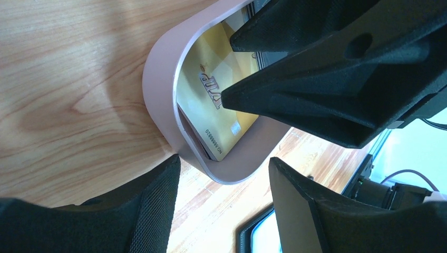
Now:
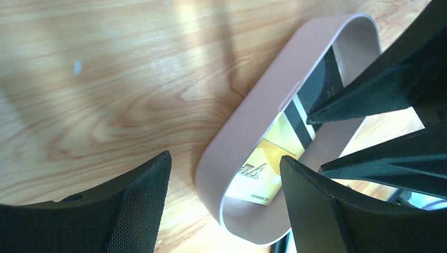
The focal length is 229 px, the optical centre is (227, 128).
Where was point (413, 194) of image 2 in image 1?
[374, 170]
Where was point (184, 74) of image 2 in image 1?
[73, 79]
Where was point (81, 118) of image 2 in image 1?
out of view
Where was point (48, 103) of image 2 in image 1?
out of view
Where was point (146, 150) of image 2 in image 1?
[35, 184]
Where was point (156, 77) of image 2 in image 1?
[26, 86]
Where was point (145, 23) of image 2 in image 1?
out of view
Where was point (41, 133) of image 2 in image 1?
out of view
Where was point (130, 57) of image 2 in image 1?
out of view
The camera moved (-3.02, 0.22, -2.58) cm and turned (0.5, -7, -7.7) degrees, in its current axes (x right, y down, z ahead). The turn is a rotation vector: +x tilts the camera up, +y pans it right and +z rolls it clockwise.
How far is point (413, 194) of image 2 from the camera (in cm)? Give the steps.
Match in image 1: (374, 170)
Lens distortion: small
With the camera's turn undone = (374, 170) rotated by (-0.5, 7, 7.7) degrees = (409, 199)
Shift in y = 199 - 194 = 5 px, too small to triangulate
Estimated depth: about 53.6 cm
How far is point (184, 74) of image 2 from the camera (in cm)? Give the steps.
Match in image 1: (73, 79)
Lens distortion: small
With the camera's turn undone = (73, 79) rotated by (-0.5, 7, 7.7) degrees = (118, 67)
Shift in x = 118 - 184 = -66 px
Pixels from centre = 118 - 227 = -109 px
Depth = (focal length * move right - pixels from centre * move ahead) / shift = (229 * (-3.02) - (-109) * (-2.58)) / (-66) = (-691.58 - 281.22) / (-66) = -972.8 / (-66) = 14.7 cm
